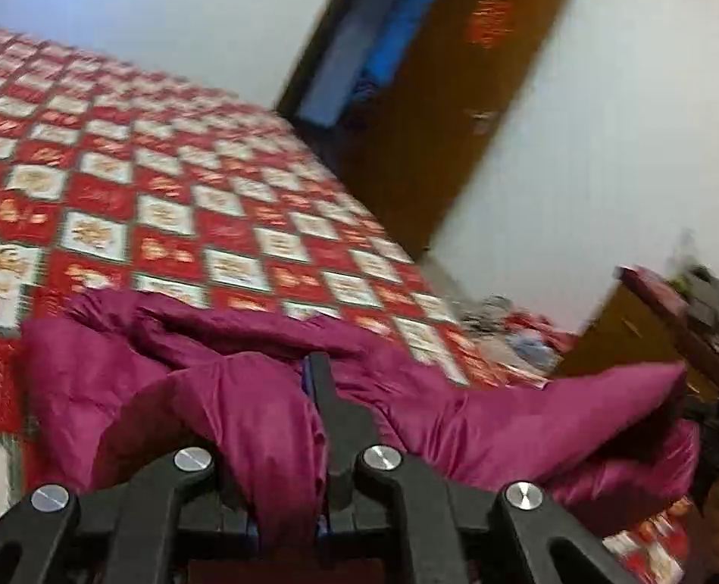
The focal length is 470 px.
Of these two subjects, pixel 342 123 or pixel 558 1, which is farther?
pixel 342 123

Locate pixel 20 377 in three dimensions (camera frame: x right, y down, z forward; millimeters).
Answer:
(-254, 73, 290)

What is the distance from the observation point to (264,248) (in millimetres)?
677

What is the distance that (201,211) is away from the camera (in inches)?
26.33

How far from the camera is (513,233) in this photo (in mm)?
2184

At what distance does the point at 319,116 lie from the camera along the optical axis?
4.137 meters

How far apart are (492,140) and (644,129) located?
0.850 meters

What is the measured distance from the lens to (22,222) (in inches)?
16.52

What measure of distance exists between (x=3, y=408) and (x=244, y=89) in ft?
7.278

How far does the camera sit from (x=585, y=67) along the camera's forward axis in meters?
1.903

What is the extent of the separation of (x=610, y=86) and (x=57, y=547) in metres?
2.330

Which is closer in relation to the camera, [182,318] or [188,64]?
[182,318]

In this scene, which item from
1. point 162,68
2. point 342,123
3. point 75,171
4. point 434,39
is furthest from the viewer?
point 342,123

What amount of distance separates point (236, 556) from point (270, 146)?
1148 millimetres

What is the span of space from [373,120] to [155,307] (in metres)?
2.775

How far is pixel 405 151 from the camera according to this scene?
2.668 meters

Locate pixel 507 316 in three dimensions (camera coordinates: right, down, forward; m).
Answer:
(0.670, 0.120, 2.055)

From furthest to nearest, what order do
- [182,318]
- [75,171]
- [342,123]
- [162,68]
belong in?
[342,123], [162,68], [75,171], [182,318]

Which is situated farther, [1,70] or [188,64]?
[188,64]

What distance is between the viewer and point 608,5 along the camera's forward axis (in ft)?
5.833

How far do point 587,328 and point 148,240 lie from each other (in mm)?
1272

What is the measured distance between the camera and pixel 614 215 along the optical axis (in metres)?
1.776

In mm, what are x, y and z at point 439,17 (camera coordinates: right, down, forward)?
(543, -1633, 2500)
